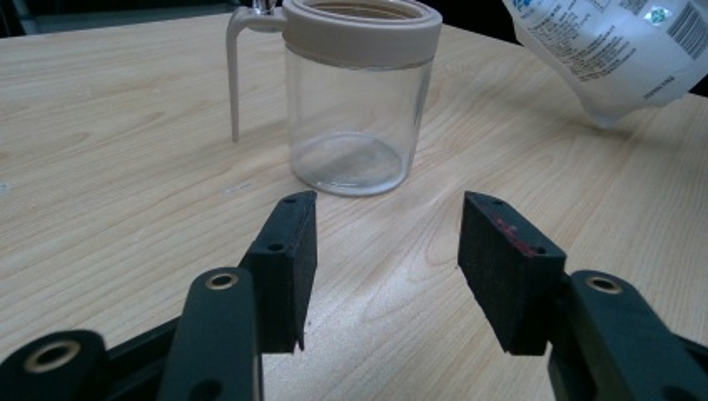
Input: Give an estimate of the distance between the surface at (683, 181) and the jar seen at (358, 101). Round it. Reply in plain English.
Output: I get 10 inches.
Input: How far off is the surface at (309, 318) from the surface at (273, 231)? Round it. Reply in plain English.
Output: Close to 3 inches.
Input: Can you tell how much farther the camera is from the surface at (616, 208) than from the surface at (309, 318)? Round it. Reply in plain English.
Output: The gap is 3 inches.
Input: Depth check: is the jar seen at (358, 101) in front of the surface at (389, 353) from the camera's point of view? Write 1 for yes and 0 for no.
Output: 0
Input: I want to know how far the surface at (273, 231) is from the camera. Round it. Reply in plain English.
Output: 3 inches, roughly.
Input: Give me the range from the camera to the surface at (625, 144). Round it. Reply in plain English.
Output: Around 12 inches.
